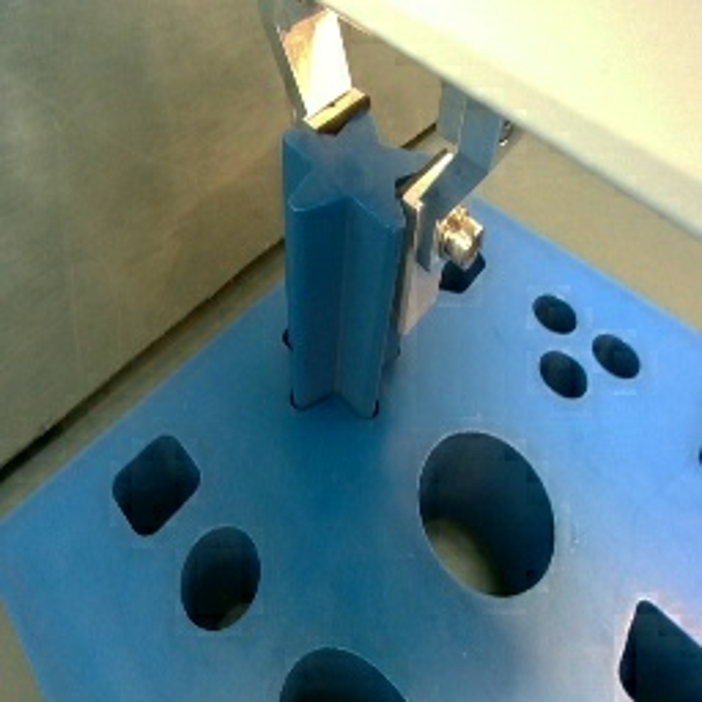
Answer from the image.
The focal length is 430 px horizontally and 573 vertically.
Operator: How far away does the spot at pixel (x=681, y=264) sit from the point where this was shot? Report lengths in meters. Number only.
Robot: 0.291
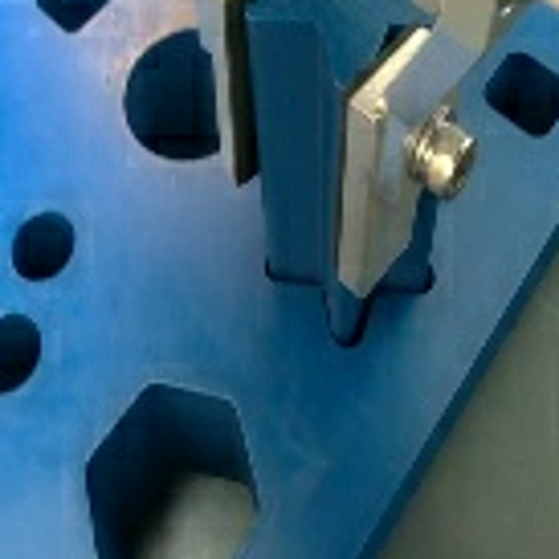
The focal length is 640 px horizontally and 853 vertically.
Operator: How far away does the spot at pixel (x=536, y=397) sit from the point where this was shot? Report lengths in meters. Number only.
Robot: 0.212
